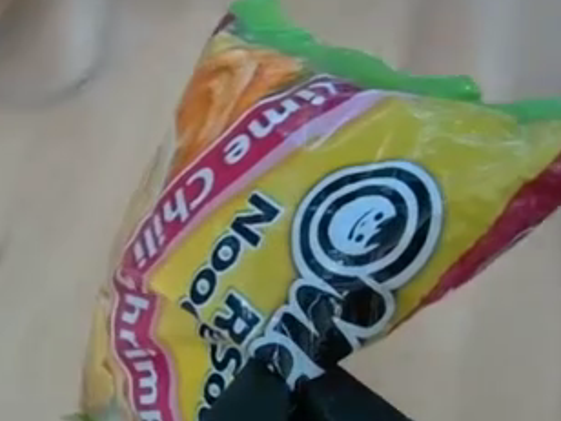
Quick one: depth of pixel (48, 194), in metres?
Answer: 0.23 m from the camera.
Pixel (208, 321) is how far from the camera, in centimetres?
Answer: Somewhere near 11 cm.
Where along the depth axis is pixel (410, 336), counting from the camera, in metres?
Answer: 0.24 m from the camera.
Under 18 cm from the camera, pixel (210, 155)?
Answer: yes
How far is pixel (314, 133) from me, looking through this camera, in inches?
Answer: Maybe 4 in.
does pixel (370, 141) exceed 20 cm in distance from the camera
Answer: no
